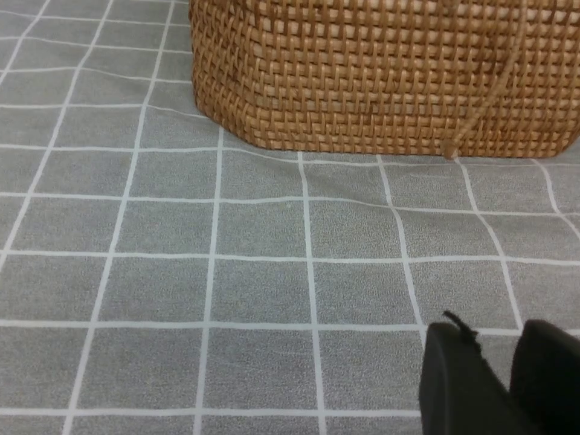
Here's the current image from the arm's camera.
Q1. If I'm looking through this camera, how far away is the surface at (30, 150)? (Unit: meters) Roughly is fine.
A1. 0.31 meters

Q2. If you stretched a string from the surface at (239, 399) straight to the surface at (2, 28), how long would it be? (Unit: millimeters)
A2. 344 millimeters

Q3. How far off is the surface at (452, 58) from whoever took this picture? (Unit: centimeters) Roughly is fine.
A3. 30 centimeters

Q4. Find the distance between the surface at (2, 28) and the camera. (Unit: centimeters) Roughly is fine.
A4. 41 centimeters

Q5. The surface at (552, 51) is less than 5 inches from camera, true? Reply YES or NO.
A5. NO

